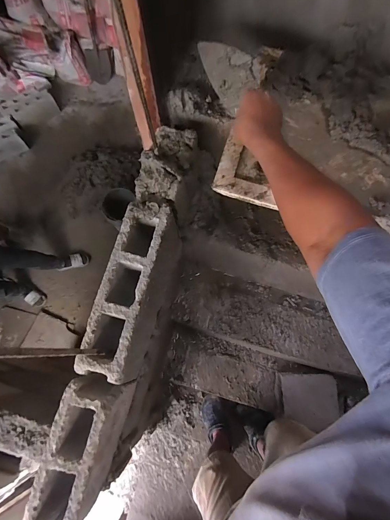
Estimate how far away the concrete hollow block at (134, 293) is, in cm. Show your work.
Edge pixels: (166, 204), (104, 376)
Actual size ≈ 45.4 cm
Size in pixels = √((166 − 104)² + (376 − 204)²) = 183 px
Focal length ≈ 280 px
Distance from the camera = focal length × actual size / size in pixels = 280 × 45.4 / 183 = 69.5 cm
